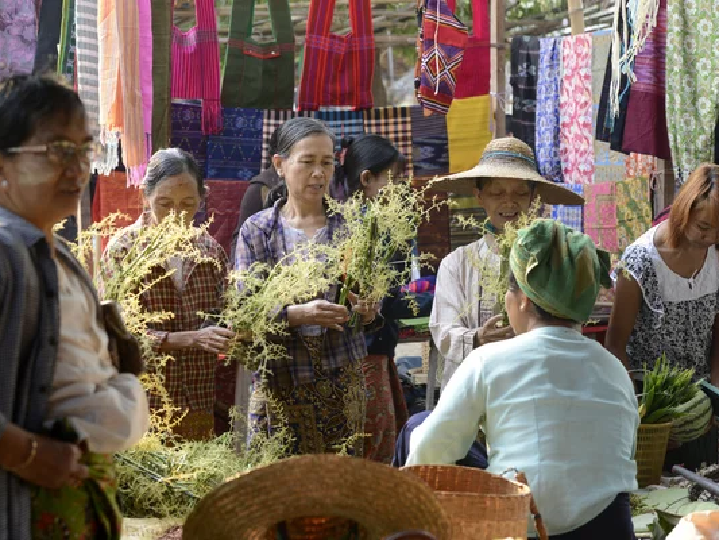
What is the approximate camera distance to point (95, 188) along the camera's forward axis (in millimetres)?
6415

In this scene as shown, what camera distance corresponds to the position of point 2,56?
5614mm

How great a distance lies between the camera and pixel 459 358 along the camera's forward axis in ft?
13.4

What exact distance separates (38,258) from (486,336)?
7.66 ft

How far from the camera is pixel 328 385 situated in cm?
402

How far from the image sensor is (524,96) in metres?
7.08

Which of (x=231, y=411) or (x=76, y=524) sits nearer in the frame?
(x=76, y=524)

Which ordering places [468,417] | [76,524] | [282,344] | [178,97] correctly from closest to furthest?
[76,524]
[468,417]
[282,344]
[178,97]

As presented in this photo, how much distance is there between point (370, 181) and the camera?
4.93 m

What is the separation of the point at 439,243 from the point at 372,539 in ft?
14.9

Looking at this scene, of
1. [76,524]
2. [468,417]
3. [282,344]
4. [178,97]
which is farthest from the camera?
[178,97]

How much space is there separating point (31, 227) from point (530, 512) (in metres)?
1.51

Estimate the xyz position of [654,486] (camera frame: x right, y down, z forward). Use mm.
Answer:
(1418, 1039, 4655)

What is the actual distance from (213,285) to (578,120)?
345 cm

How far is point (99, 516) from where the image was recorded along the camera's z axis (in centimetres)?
208

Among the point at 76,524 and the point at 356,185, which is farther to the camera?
the point at 356,185

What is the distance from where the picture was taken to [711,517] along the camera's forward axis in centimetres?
274

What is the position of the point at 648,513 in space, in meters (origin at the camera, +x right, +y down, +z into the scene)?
(1.27, 1.07, 4.28)

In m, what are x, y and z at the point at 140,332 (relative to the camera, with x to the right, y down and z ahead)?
(-0.79, 0.23, 3.52)

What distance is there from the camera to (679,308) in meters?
4.90

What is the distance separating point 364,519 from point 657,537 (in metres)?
1.78

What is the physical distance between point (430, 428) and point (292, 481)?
2.33ft

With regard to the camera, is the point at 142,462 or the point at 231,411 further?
the point at 231,411
